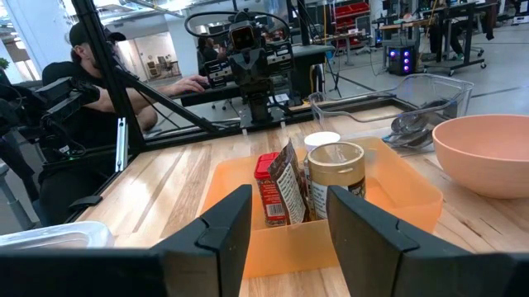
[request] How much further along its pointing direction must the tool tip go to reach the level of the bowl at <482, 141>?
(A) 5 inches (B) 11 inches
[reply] B
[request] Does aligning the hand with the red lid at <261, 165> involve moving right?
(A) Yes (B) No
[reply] B
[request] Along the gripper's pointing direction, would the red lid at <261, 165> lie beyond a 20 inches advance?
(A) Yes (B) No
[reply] B
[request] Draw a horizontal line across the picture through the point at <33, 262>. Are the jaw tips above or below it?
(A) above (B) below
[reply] A
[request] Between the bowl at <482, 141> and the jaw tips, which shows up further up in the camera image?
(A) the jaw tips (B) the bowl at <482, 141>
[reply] B
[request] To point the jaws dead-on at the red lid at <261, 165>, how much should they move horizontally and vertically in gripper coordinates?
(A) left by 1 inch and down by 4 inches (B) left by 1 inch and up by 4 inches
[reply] A
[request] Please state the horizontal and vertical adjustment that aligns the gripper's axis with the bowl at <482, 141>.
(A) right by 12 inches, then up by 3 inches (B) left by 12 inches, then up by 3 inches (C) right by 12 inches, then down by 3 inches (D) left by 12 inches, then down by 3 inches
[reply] C
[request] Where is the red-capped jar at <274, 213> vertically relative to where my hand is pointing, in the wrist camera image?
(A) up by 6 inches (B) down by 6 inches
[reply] B
